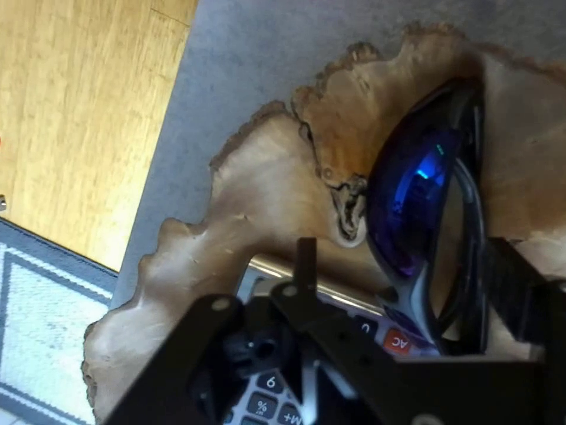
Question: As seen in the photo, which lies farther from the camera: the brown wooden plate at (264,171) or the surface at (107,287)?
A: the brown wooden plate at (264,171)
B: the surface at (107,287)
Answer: B

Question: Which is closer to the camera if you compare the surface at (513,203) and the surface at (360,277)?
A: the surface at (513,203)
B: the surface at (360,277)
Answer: A

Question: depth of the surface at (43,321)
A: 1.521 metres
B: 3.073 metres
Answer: A

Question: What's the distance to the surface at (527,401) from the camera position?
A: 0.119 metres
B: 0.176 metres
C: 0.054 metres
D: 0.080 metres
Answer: D

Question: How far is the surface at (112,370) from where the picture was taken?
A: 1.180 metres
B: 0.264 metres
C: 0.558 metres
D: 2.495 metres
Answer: B

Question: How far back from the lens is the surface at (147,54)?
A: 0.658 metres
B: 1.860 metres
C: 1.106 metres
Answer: C

